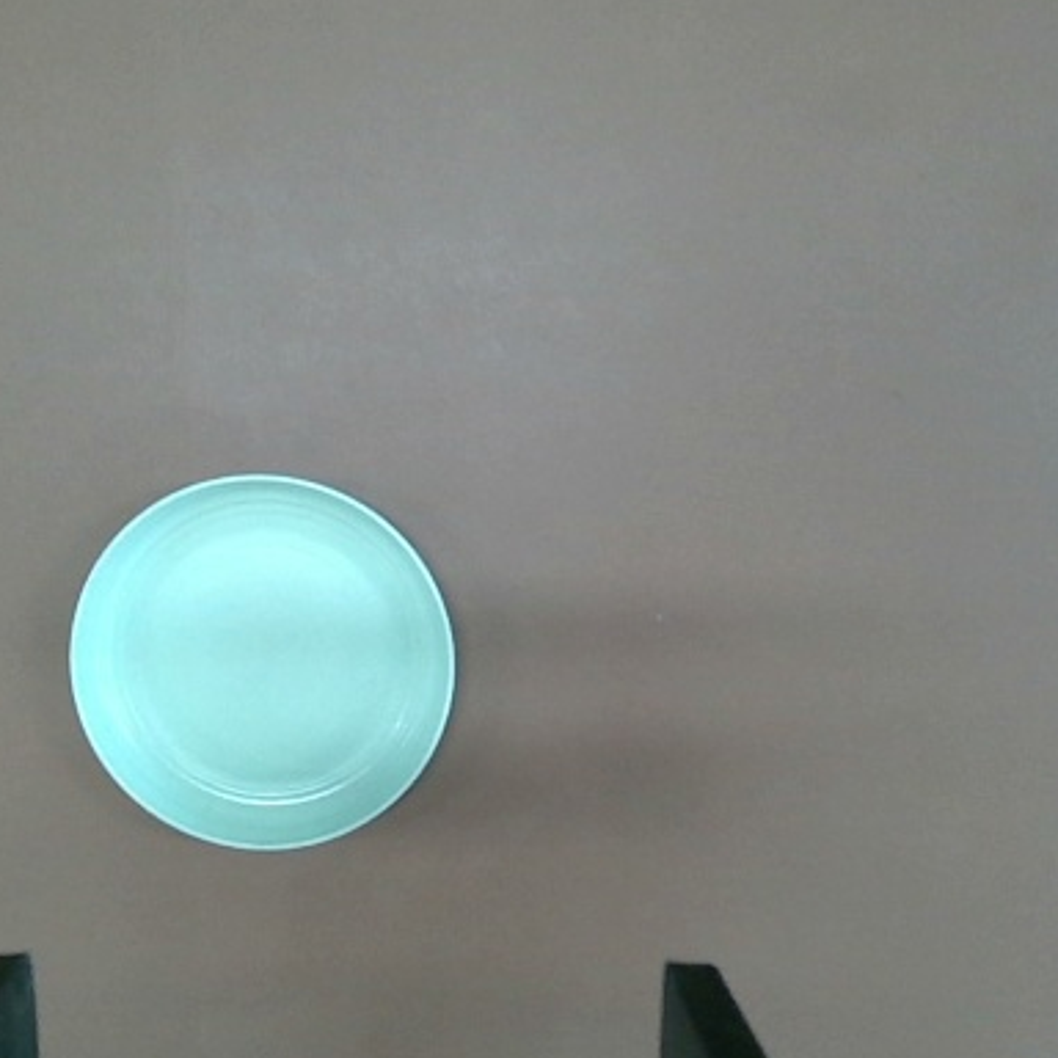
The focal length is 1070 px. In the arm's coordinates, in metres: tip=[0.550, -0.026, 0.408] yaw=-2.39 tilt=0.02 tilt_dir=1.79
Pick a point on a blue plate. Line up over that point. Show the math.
Blue plate: at (260, 626)
Where the gripper would land: (407, 611)
Gap right in the picture ≈ -0.078 m
Gap up in the picture ≈ -0.009 m
Picture right, in the arm's axes = (cos(yaw), sin(yaw)) = (cos(-2.39), sin(-2.39)) = (-0.731, -0.683)
Picture up, in the arm's axes = (-sin(yaw), cos(yaw)) = (0.683, -0.731)
Move = gap right * picture right + gap up * picture up = -0.078 * (-0.731, -0.683) + (-0.009) * (0.683, -0.731) = (0.051, 0.060) m
Target = tip + move = (0.550, -0.026) + (0.051, 0.060) = (0.601, 0.034) m
Length of the move = sqrt(0.051^2 + 0.060^2) = 0.079 m
Lined up already (within 0.02 m)? 0.079 >= 0.02, so no
